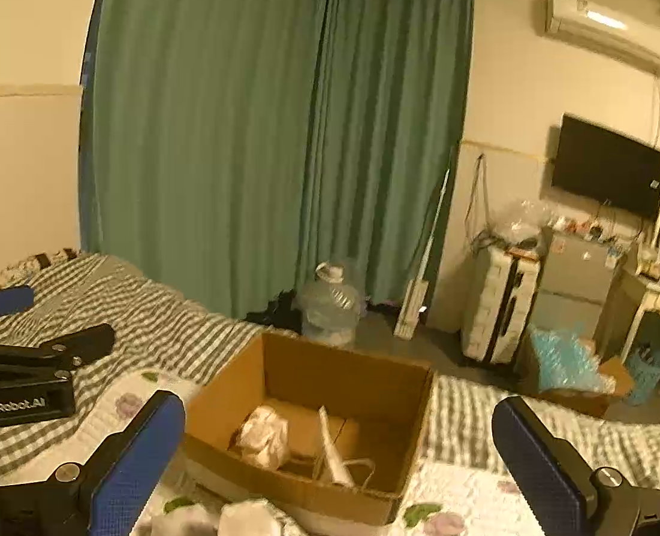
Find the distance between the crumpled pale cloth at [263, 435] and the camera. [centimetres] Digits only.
38.0
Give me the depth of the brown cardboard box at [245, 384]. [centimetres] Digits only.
43.0
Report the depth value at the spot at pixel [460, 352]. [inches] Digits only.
78.4
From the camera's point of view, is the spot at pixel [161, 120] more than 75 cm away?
yes
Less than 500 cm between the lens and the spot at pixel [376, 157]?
yes
